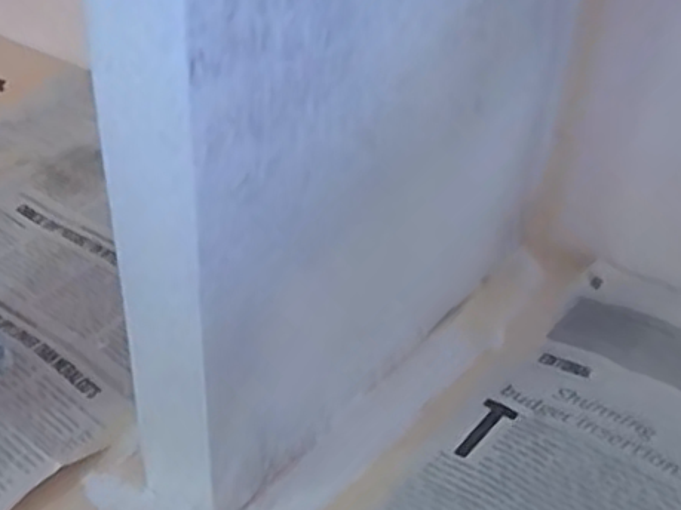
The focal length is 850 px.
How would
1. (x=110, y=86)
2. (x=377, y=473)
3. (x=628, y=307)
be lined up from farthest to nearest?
(x=628, y=307) → (x=377, y=473) → (x=110, y=86)

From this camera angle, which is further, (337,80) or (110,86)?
(337,80)

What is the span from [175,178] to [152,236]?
0.083ft

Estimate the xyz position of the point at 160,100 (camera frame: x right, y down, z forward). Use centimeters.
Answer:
(-4.7, -4.1, 22.2)

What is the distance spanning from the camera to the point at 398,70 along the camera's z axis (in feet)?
0.994

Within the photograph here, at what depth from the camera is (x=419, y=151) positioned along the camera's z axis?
34.5 cm

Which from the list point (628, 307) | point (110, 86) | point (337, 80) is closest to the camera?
point (110, 86)

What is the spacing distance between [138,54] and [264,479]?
0.189m

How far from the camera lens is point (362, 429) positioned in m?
0.373

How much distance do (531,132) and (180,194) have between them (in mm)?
235

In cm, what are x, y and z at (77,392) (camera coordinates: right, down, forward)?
(-12.0, 6.3, 37.9)

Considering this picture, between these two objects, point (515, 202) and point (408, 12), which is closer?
point (408, 12)

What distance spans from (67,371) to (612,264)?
275mm

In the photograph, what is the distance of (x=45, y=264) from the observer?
0.450 meters

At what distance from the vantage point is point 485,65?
358mm

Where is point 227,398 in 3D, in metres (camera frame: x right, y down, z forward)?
(-0.039, 0.050, 0.293)

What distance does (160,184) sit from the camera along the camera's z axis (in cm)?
23.9

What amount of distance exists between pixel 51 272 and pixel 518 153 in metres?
0.247

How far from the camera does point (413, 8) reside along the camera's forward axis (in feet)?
0.965

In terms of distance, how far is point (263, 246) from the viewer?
275 millimetres

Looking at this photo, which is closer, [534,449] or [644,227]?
[534,449]

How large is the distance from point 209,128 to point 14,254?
0.898ft

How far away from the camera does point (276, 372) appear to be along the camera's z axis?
317 mm
